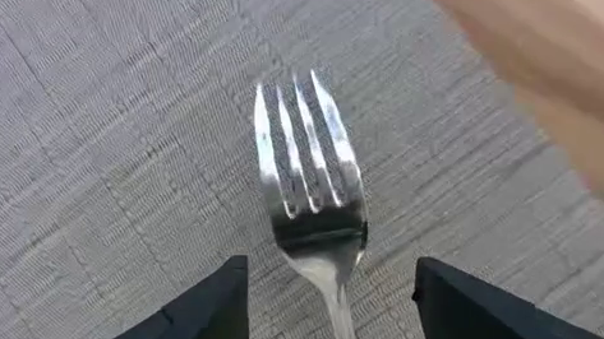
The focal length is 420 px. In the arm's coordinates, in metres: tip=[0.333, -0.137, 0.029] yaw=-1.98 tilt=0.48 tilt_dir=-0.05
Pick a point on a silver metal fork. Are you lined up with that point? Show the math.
Silver metal fork: pixel (324, 228)
Spot straight below the gripper: (353, 276)
Error right in the picture: about -0.007 m
Error up in the picture: about 0.014 m
Picture right, in the arm's axes = (cos(yaw), sin(yaw)) = (cos(-1.98), sin(-1.98)) = (-0.398, -0.917)
Picture up, in the arm's axes = (-sin(yaw), cos(yaw)) = (0.917, -0.398)
Move = error right * picture right + error up * picture up = -0.007 * (-0.398, -0.917) + 0.014 * (0.917, -0.398) = (0.016, 0.001) m
Target = tip + move = (0.333, -0.137) + (0.016, 0.001) = (0.349, -0.136) m
Distance to move = sqrt(0.016^2 + 0.001^2) = 0.016 m
Lined up (within 0.02 m)? 0.016 < 0.02, so yes
